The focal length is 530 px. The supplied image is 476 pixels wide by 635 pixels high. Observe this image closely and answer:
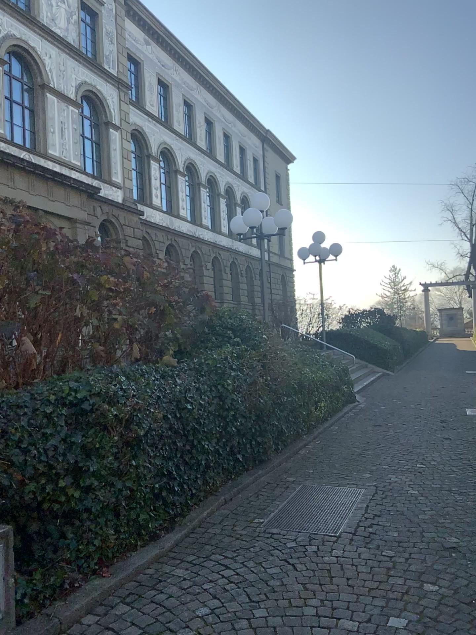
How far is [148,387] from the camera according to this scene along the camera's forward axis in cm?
444

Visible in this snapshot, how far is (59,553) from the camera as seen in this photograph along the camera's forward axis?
3.36 m

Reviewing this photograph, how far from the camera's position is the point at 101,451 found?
371cm

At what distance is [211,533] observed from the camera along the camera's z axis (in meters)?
4.25

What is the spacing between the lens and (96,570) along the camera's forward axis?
11.5ft

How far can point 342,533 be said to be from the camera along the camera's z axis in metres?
4.17

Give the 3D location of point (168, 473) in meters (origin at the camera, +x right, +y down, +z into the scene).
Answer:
(-0.59, 1.42, 4.60)

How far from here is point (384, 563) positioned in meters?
3.66

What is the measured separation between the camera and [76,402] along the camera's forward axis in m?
3.76

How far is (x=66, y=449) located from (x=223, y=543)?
1.45m

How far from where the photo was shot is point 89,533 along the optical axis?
3.53 meters

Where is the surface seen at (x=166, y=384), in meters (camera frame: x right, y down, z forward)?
(-0.64, 0.67, 4.78)

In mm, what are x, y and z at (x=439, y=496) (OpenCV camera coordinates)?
(1873, 1720, 4910)

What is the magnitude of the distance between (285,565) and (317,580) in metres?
0.29
